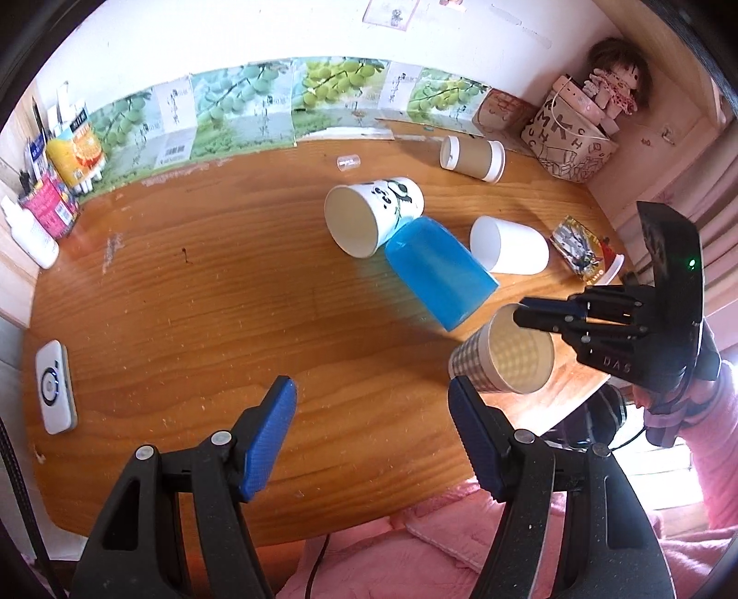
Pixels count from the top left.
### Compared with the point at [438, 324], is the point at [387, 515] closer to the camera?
Yes.

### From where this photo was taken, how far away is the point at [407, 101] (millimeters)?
400 millimetres.

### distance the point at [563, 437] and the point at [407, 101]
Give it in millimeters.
925 millimetres.

